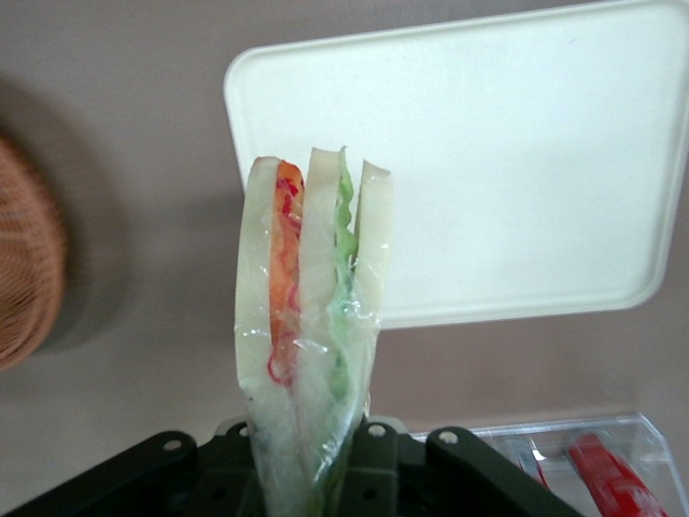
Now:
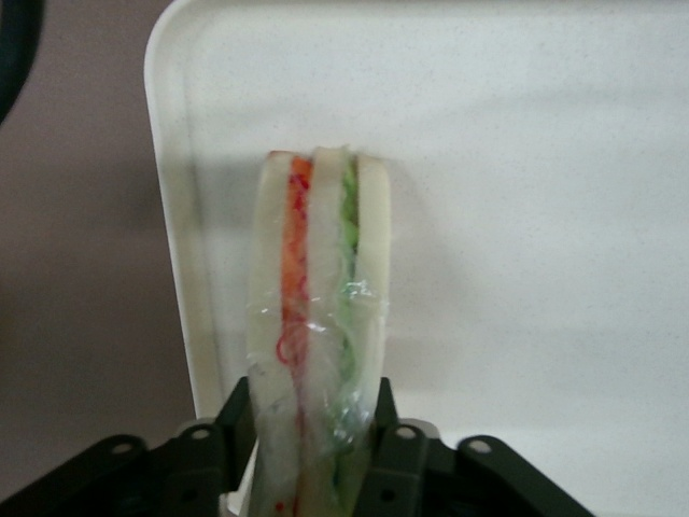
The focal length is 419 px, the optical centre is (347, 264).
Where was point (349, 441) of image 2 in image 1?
moved
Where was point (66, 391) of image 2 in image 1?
[187, 274]
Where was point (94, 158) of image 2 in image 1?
[199, 139]
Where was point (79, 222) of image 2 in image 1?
[192, 173]
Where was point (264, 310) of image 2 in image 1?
moved
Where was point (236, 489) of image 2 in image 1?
on the gripper
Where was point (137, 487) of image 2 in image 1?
on the gripper
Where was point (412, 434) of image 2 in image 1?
on the gripper
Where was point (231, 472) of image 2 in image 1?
on the gripper
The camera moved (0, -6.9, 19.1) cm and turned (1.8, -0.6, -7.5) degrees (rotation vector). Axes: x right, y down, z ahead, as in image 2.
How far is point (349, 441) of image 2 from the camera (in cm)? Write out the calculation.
In image 1: it moved, so can't triangulate
Depth by eye ≈ 12.4 cm
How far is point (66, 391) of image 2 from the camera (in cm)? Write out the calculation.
In image 1: (187, 274)
Lens distortion: small
Corrected for the turn = (187, 274) rotated by (-1.8, 0.6, 7.5) degrees = (191, 266)
Shift in x = 191 - 66 = 125 px
Pixels from centre = 191 - 347 = -156 px
Depth = (focal length * move right - pixels from centre * move ahead) / shift = (419 * 0 - (-156) * 19.1) / 125 = (0 - (-2979.6)) / 125 = 2979.6 / 125 = 23.8 cm
